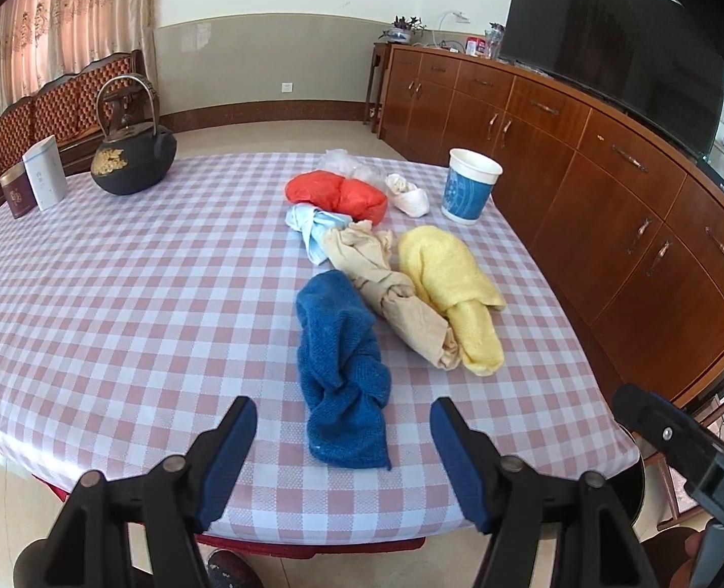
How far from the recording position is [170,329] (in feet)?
0.689

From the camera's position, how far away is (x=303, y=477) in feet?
0.499

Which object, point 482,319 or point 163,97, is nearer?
point 482,319

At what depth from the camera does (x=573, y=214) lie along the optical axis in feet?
2.780

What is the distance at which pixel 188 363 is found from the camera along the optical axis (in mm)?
192

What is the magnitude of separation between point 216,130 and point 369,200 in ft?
7.859

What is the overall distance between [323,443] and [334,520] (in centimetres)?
4.7

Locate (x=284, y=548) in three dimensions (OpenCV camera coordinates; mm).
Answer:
(-114, 390, 348)

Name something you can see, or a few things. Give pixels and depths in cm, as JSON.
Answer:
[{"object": "yellow cloth", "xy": [450, 291], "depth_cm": 23.1}, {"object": "checked tabletop", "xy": [96, 306], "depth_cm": 21.1}, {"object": "paper cup", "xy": [471, 184], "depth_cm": 33.9}, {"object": "blue cloth", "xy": [341, 367], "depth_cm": 16.8}, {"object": "white wad", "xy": [410, 197], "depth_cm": 36.3}, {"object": "orange bag", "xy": [336, 194], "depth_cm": 30.0}]

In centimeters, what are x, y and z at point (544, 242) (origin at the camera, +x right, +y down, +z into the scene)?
(67.2, -20.3, 99.2)

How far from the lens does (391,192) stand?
0.368 m

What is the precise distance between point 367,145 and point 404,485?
6.986ft

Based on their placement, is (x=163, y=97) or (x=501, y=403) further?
(x=163, y=97)

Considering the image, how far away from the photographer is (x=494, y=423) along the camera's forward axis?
0.633 ft

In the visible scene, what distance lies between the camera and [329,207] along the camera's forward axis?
0.305 meters

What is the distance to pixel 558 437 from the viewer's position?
186mm

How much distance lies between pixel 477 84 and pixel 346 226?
1.321 meters

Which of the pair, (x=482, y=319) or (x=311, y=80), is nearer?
(x=482, y=319)
